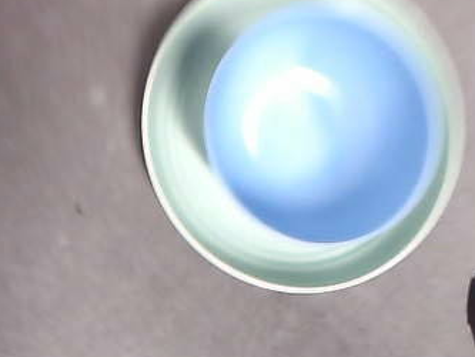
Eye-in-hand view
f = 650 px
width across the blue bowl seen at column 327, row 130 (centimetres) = 13.7
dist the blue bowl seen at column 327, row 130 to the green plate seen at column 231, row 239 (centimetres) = 9.3
